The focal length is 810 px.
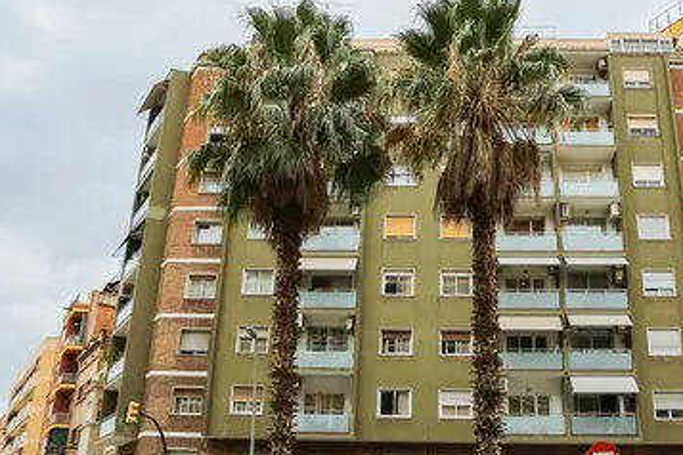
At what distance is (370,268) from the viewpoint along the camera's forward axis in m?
38.3

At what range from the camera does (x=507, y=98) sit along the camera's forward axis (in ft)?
57.0

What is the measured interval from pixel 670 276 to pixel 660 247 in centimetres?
145

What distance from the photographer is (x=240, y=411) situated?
3648 cm

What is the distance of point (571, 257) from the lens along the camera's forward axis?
121ft

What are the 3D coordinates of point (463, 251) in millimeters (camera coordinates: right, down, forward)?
(5795, 1125, 38052)

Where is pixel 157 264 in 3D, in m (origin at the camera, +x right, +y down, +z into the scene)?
(-9.23, 1.90, 42.03)

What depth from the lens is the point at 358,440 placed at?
35.2 metres

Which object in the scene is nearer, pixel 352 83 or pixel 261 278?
pixel 352 83

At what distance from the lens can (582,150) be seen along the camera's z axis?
130 ft

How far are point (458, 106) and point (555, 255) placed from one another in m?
21.6

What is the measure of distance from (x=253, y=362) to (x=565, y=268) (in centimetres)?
1499

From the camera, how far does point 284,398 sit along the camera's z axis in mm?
16295

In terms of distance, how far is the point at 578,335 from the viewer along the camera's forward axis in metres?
36.4

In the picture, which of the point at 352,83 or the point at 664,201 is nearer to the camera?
the point at 352,83

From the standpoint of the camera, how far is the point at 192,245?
134 ft

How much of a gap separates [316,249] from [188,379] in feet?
27.7

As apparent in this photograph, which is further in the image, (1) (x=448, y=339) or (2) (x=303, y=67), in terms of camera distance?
(1) (x=448, y=339)

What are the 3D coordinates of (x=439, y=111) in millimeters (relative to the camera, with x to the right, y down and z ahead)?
(2107, -2494, 17464)

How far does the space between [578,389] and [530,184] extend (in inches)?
769

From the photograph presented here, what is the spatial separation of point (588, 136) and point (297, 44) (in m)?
25.5
